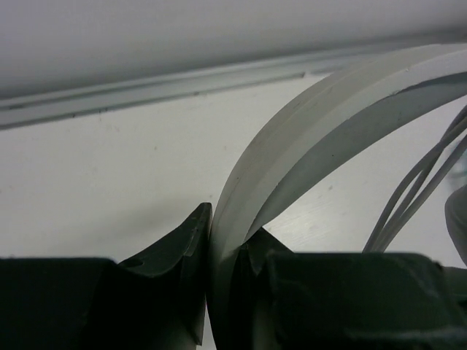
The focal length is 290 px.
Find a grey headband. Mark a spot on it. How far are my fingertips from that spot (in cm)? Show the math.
Where the fingertips would meet: pixel (224, 210), depth ≈ 14.9 cm
Grey headband: pixel (314, 123), depth ≈ 8.1 cm
Forward = object depth - fingertip depth = 8.1 - 14.9 = -6.8 cm
Right of the fingertips ≈ 2.8 cm
Down from the fingertips ≈ -3.2 cm
Distance = √(forward² + right² + down²) = √((-6.8)² + 2.8² + (-3.2)²) = 8.0 cm
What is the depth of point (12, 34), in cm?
34.3
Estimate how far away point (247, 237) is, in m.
0.094
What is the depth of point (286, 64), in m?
0.543
